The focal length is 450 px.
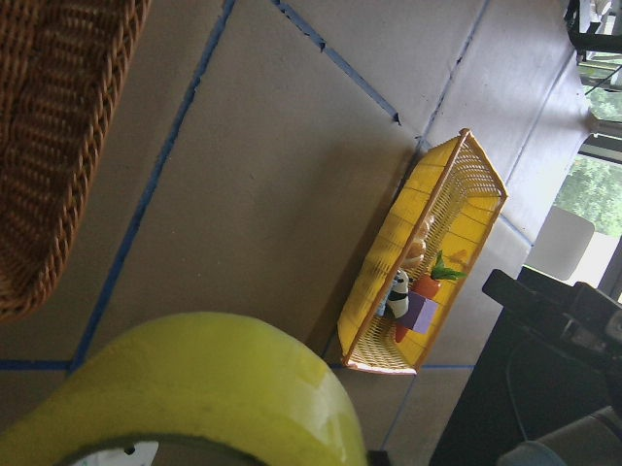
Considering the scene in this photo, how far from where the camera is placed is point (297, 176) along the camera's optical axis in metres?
0.55

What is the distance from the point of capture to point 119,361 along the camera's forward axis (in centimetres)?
11.8

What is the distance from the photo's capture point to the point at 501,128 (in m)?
0.90

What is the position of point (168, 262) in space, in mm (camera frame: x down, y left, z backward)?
(27, 146, -461)

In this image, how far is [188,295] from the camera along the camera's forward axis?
495mm

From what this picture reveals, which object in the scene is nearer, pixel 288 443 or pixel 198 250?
pixel 288 443

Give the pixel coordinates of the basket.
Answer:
(49, 147)

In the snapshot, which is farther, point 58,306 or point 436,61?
point 436,61

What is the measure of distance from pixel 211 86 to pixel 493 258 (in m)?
0.92

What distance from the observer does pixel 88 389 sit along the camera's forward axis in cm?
11.0

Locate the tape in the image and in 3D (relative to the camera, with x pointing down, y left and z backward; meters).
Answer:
[193, 387], at (0.036, 0.028, -0.106)

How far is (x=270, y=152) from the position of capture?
50.4cm

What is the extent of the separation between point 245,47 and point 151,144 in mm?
131

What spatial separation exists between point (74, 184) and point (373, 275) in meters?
0.47

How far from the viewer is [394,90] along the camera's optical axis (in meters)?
0.62

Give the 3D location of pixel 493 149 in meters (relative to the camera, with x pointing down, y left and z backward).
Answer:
(-0.174, -0.364, -0.906)

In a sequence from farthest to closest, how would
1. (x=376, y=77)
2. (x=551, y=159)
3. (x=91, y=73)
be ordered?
(x=551, y=159) → (x=376, y=77) → (x=91, y=73)

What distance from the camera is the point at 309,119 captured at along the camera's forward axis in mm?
526
